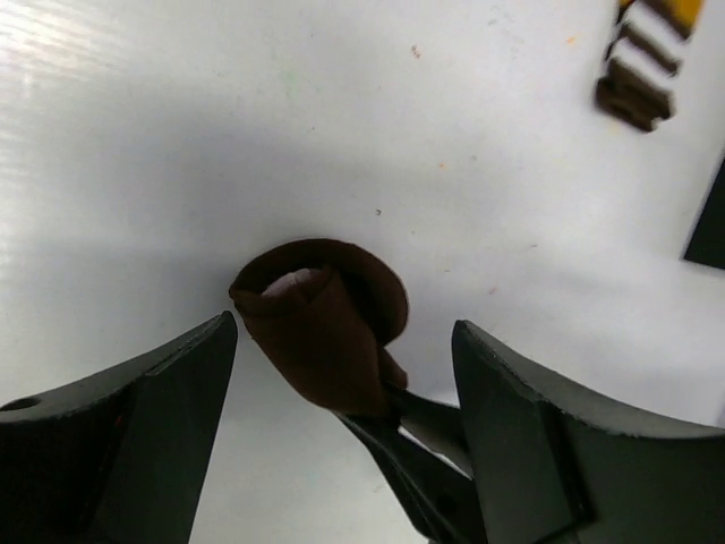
**Tell me how far into the scene the point at (x=675, y=78) sits, measured from the camera. Measure in centimetres.**
about 30 cm

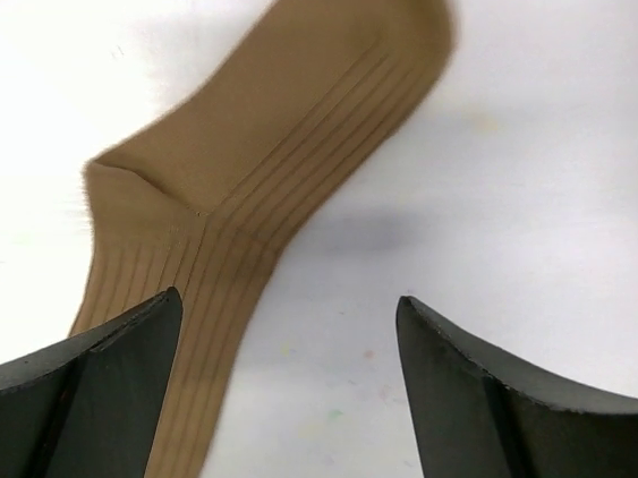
**Tell me how far into the scene the point at (x=212, y=23) sits, measured from the camera. Measure in centimetres.**
about 19 cm

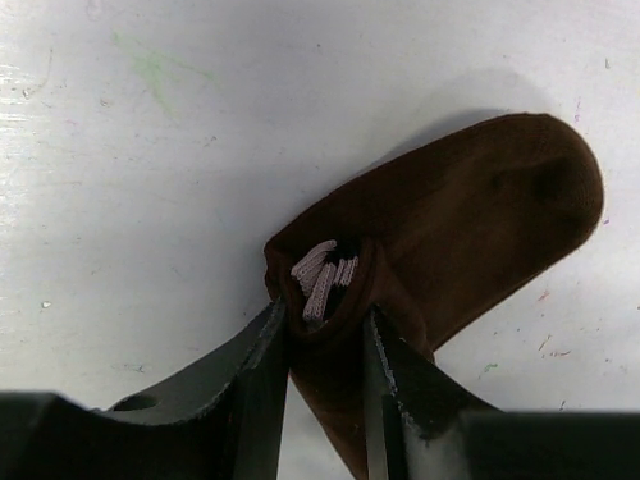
**Tell me how far into the scene the point at (x=140, y=26) sits, measured from the camera. Measure in centimetres.**
about 12 cm

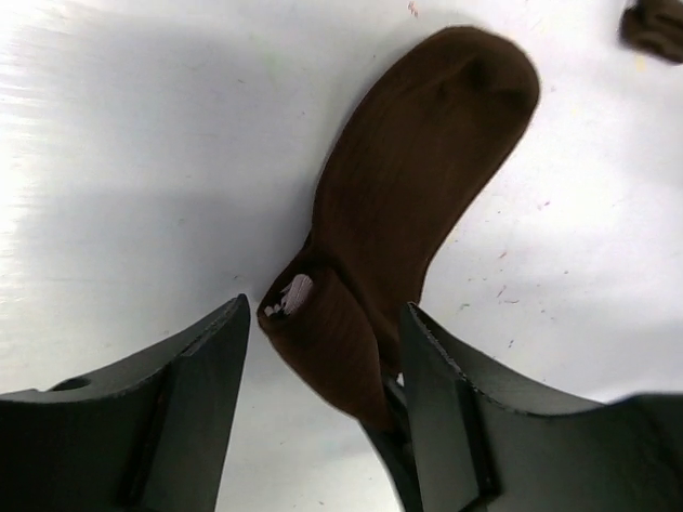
**Tell me how far into the scene the point at (x=569, y=179) sits, measured from the camera. Measure in centimetres.**
about 26 cm

